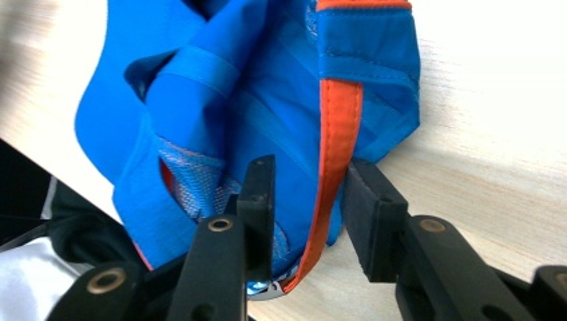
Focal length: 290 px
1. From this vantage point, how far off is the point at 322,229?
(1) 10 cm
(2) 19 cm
1
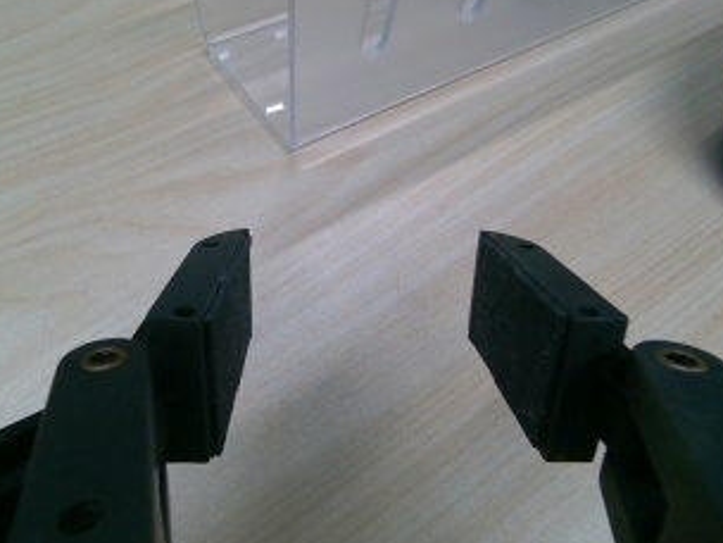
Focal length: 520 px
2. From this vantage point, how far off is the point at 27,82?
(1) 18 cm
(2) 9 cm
1
